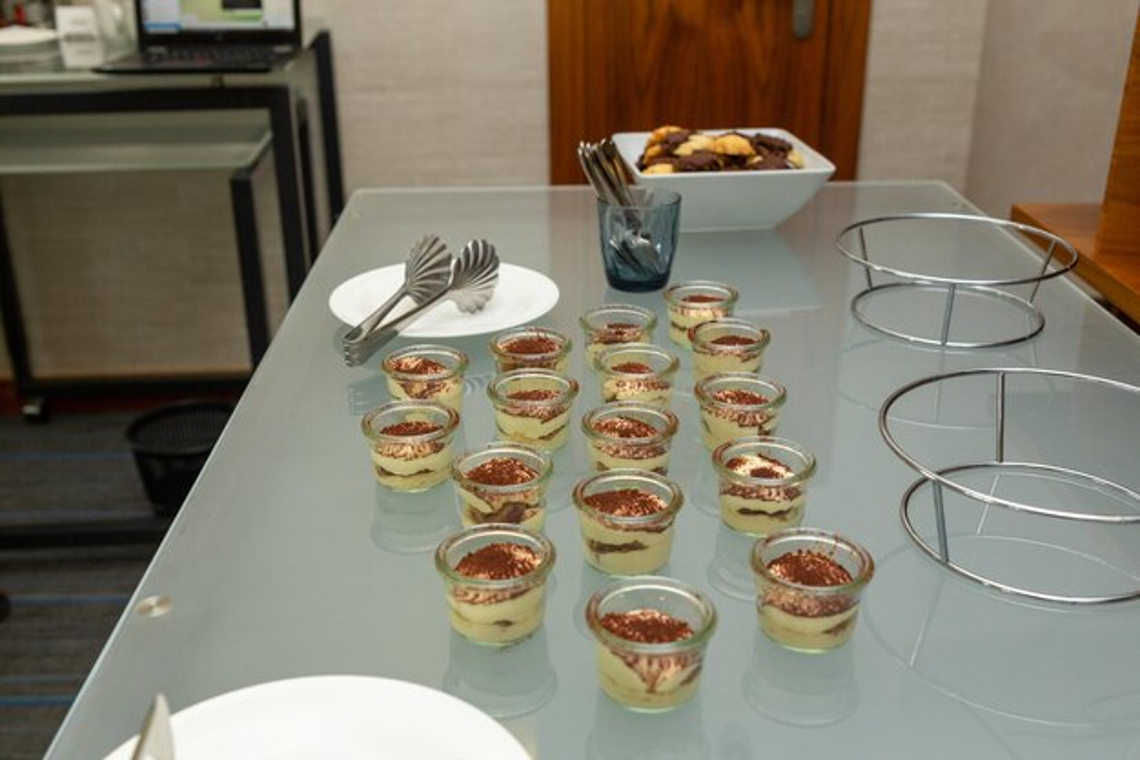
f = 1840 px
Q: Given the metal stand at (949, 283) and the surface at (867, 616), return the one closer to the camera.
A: surface at (867, 616)
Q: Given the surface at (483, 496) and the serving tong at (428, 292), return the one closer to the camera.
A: surface at (483, 496)
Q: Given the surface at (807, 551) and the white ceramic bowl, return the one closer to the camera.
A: surface at (807, 551)
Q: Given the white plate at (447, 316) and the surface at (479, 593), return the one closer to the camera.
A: surface at (479, 593)
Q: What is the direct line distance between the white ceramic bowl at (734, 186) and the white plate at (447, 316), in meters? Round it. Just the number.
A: 0.4
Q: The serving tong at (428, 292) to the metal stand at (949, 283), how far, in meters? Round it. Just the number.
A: 0.5
